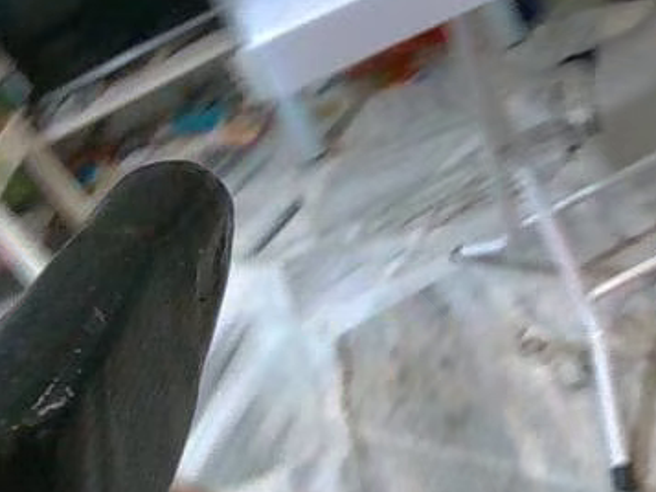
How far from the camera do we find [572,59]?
0.94 metres

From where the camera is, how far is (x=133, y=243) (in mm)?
78

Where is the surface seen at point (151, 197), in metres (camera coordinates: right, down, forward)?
(-0.020, -0.006, 0.087)

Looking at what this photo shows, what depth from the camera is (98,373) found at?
6.7 cm

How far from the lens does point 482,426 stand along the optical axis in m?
1.09

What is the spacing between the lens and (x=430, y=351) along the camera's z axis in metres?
1.25

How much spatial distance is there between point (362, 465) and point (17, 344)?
3.683 ft

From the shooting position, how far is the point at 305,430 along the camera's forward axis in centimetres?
125.3

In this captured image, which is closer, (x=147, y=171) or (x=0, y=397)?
(x=0, y=397)

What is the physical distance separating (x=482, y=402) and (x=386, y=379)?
19.1cm

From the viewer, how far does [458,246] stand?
1.42 meters

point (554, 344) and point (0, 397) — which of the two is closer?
point (0, 397)

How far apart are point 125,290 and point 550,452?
3.332 ft

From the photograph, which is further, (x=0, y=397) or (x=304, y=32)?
(x=304, y=32)

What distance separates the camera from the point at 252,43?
18.52 inches

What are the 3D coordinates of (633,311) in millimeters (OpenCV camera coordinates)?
(468, 102, 1106)

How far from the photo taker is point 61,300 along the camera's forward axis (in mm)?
71

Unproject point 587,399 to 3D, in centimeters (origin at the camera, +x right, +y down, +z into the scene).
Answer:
(36.4, 21.7, 103.0)

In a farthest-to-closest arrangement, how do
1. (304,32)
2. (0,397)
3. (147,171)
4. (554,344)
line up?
(554,344)
(304,32)
(147,171)
(0,397)

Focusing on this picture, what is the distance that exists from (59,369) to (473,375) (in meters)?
1.14

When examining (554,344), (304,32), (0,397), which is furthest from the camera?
(554,344)

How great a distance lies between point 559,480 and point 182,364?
3.199 ft

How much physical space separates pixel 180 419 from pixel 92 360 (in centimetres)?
2.5
